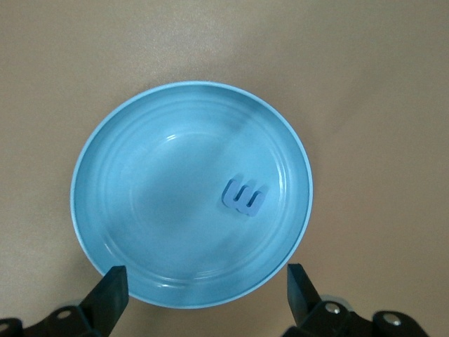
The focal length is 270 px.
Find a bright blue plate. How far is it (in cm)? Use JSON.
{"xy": [105, 210], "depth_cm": 22.8}
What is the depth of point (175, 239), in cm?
24.8
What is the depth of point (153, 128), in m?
0.22
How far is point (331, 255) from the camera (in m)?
0.29
